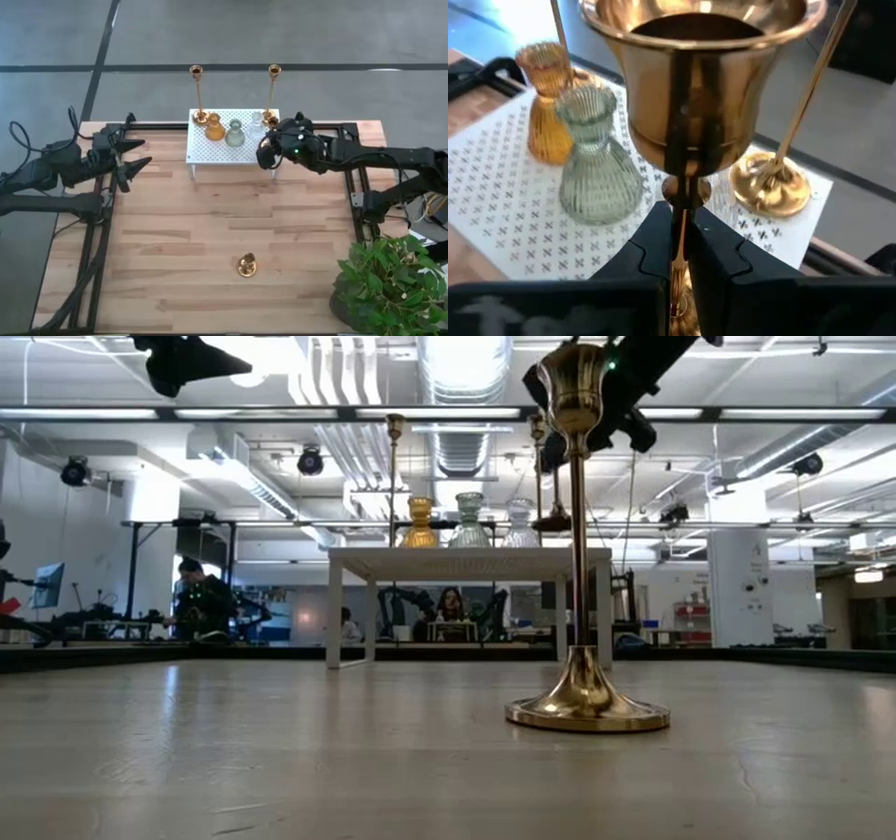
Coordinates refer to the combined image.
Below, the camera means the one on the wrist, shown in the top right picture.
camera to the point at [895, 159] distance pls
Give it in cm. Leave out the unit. 164.0
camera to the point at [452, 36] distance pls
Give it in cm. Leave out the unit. 238.5
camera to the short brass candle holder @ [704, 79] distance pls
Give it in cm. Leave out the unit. 6.1
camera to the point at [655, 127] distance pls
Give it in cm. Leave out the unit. 7.2
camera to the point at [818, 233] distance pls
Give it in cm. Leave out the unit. 134.1
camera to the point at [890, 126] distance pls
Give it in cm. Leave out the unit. 181.1
